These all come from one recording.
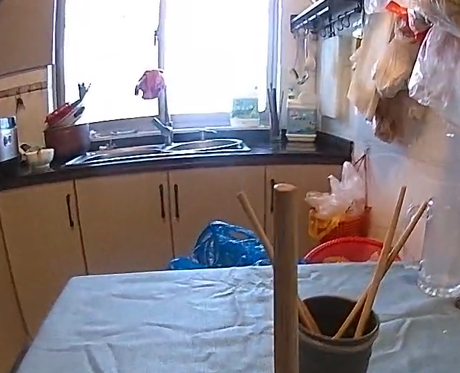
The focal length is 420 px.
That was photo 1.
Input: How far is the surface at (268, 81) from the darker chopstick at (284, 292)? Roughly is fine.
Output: 7 ft.
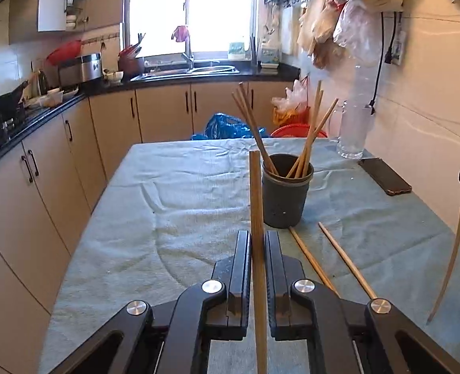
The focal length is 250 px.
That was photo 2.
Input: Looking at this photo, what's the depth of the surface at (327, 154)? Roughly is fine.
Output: 2 ft.
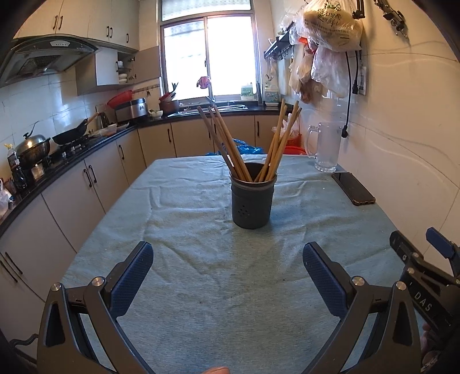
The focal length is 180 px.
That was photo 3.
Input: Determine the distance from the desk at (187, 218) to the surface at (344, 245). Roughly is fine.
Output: 1 ft.
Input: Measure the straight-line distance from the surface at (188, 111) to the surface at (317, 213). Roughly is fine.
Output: 6 ft.
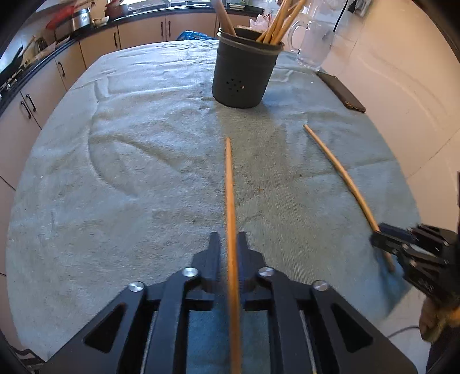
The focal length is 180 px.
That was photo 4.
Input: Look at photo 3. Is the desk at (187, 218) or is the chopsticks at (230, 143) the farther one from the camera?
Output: The desk.
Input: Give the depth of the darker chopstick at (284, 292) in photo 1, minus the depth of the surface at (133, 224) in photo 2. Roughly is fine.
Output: -1 ft.
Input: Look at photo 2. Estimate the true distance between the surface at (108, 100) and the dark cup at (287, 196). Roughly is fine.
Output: 5 ft.
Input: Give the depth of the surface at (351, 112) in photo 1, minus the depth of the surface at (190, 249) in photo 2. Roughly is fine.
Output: 4 ft.
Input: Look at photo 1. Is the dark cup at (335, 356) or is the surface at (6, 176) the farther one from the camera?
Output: The surface at (6, 176).
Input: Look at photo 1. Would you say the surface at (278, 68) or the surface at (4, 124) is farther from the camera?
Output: The surface at (278, 68).
